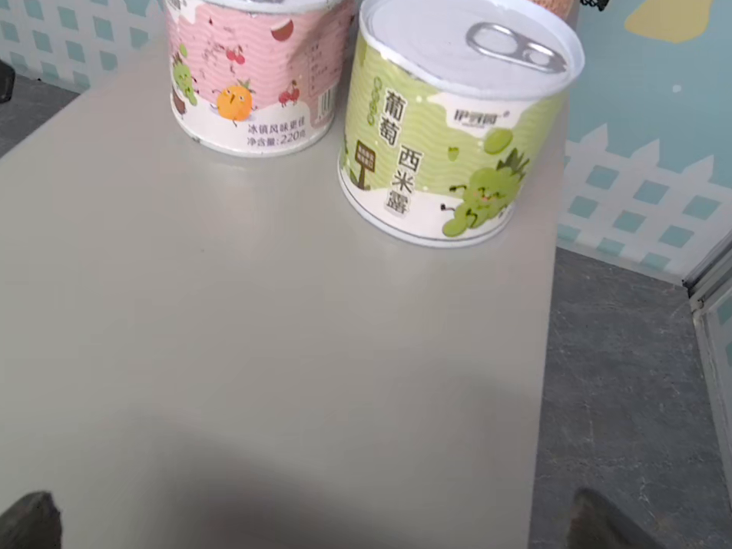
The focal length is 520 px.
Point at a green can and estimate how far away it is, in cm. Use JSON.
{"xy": [456, 114], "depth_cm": 15.5}
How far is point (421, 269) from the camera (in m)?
0.187
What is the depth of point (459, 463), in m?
0.144
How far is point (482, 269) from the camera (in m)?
0.190
